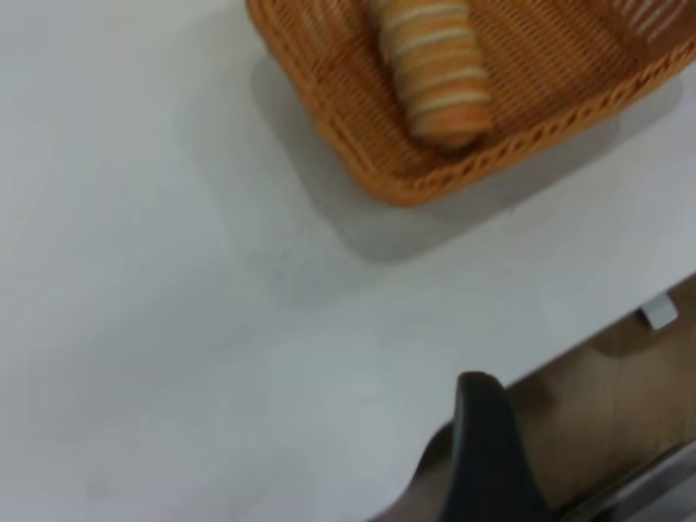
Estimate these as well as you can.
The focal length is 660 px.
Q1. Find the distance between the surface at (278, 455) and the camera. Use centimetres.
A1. 37.6

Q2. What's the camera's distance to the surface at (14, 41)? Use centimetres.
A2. 49.4

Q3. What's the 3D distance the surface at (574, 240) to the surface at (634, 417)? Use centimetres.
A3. 90.2

